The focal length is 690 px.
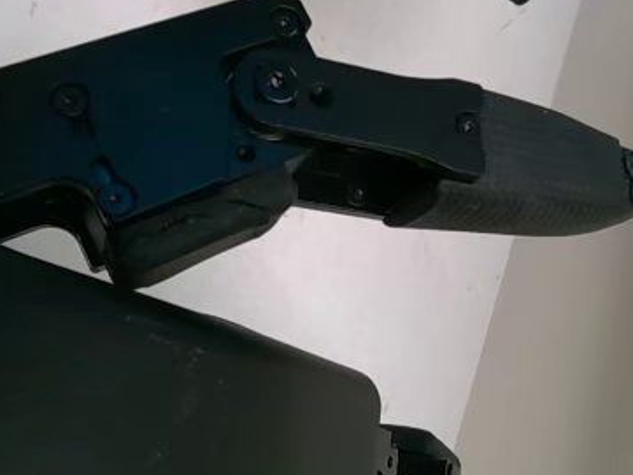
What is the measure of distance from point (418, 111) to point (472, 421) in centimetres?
77.3

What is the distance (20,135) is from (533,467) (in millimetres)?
811

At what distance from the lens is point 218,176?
8.4 centimetres

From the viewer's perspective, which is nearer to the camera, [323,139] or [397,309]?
[323,139]

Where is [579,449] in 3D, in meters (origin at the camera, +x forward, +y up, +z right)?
(0.784, -0.240, 0.298)

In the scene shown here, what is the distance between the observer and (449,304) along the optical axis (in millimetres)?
548

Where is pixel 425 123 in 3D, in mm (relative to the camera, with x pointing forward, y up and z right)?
(92, 15, 15)

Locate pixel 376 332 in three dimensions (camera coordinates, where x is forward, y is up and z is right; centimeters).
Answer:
(43.5, -5.9, 3.7)

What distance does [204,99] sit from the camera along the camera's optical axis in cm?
8.5

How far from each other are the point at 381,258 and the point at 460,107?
1.088 feet

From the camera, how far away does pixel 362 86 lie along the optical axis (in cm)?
9.1

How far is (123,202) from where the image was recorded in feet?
0.26

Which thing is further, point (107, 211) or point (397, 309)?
point (397, 309)

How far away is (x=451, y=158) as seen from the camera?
0.302 feet

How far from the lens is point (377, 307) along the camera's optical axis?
0.43 m

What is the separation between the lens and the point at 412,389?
509 millimetres

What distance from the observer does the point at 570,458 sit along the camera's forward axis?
78.3 cm

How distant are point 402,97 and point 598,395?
0.81 meters

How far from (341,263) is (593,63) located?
75.7 cm
